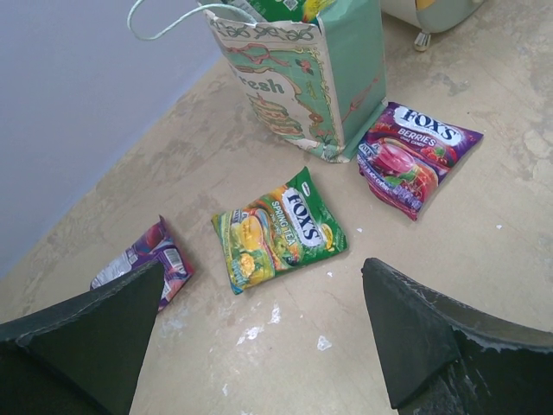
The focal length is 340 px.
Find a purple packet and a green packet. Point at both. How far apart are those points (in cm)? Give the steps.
Purple packet: pixel (408, 151), depth ≈ 44.1 cm
Green packet: pixel (287, 231), depth ≈ 44.7 cm
Offset in the image plane ≈ 19.0 cm
Depth offset = 44.7 − 44.1 = 0.6 cm
Straight-line distance = √(offset in the image plane² + depth offset²) = √(19.0² + 0.6²) = 19.0 cm
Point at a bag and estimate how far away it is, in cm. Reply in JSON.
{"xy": [312, 79], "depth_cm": 35.9}
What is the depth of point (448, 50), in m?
0.54
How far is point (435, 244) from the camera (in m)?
0.41
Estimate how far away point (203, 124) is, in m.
0.63
